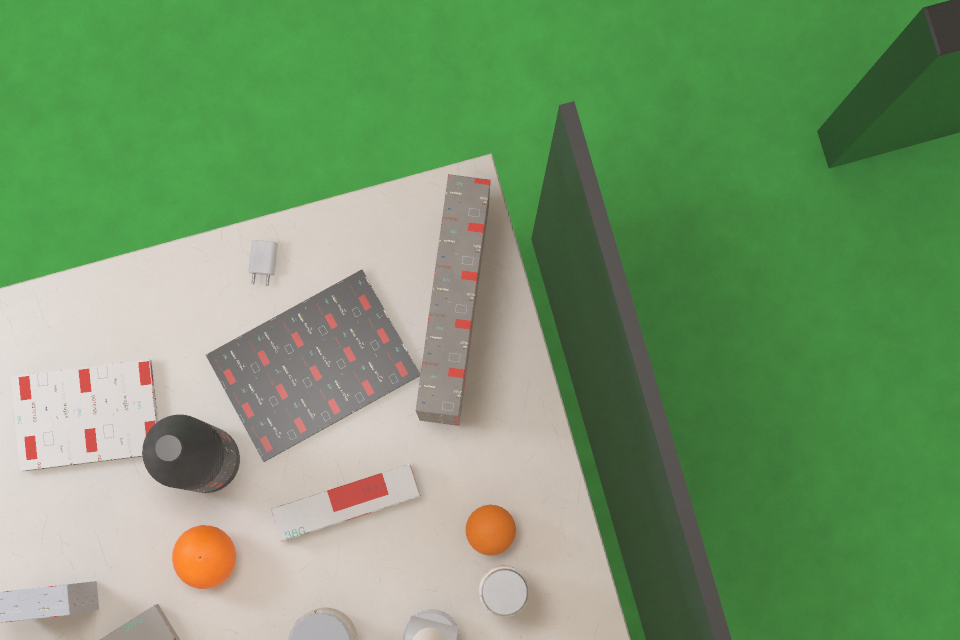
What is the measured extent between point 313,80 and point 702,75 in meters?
0.727

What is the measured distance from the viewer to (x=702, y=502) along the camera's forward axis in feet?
10.950

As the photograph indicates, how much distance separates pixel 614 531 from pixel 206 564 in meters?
1.165

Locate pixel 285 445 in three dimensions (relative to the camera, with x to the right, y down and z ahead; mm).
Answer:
(-256, 165, 2412)

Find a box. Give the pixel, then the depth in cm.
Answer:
(453, 300), 225.4 cm

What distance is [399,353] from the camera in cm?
242.8

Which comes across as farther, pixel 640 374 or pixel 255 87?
pixel 255 87

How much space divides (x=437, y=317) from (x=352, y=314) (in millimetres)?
217

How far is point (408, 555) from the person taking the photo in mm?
2406

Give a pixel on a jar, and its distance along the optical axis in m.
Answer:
(504,591), 2.271 m

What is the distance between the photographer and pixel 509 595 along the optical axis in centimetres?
227.0

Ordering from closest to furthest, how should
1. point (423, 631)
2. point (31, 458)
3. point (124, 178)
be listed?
point (423, 631), point (31, 458), point (124, 178)

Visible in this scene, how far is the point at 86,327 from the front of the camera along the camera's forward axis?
243.9 cm

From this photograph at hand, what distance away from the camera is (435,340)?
2.248 m

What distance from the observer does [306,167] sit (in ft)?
11.175

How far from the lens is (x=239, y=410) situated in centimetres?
241.7

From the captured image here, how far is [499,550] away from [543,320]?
3.476 ft

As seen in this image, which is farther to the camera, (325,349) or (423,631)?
(325,349)

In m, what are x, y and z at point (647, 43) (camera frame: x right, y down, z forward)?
(0.314, -0.518, 3.438)
